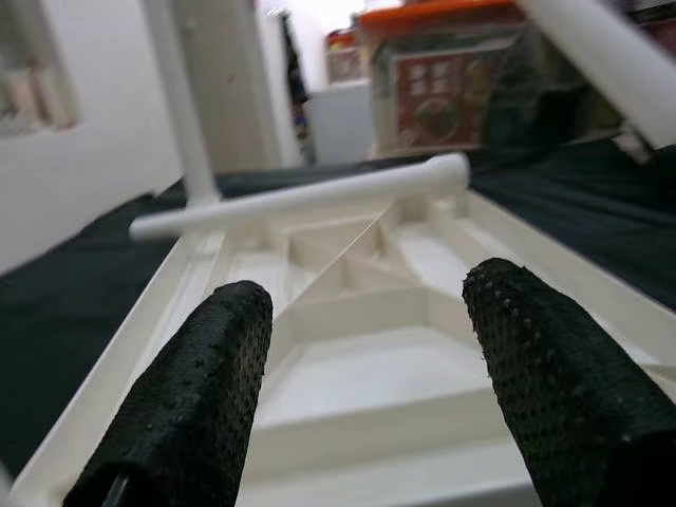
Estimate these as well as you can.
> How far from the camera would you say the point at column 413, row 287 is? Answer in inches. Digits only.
11.2
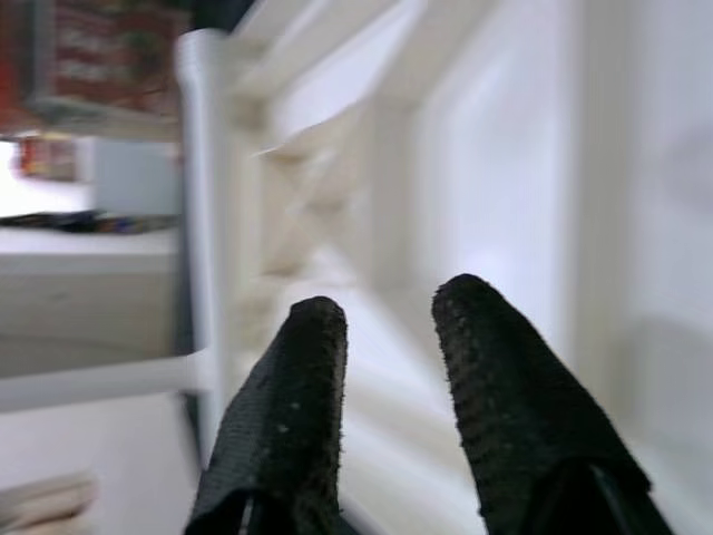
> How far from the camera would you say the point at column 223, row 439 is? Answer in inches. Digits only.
2.4
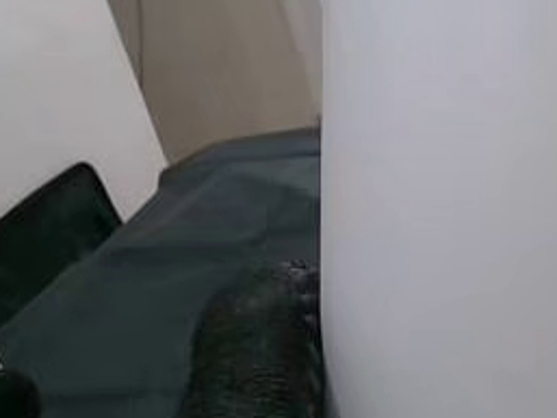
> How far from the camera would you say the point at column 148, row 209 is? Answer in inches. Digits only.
31.7
